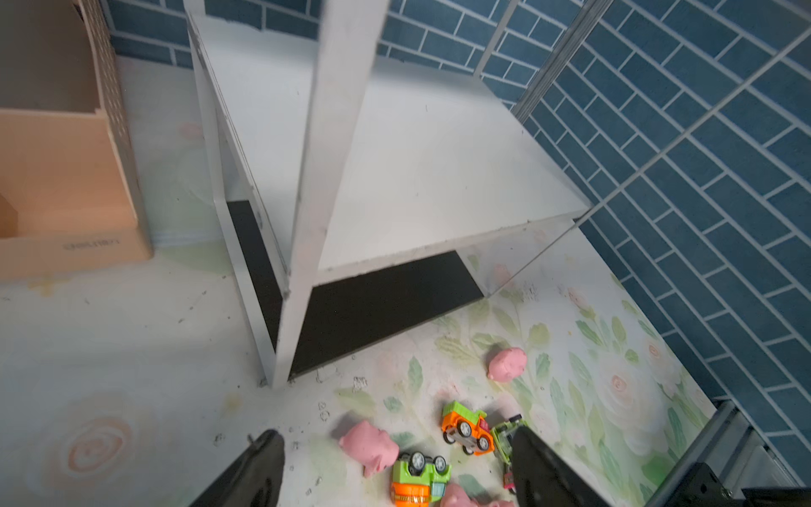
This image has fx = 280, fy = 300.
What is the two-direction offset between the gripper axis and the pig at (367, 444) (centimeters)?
left 2.4 cm, down 13.9 cm
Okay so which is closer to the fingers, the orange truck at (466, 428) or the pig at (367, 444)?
the pig
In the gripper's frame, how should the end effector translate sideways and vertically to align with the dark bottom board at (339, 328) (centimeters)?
left 5.7 cm, down 8.9 cm
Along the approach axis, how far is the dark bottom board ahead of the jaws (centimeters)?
16.8 cm
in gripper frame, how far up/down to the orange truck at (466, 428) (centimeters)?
down 15.7 cm
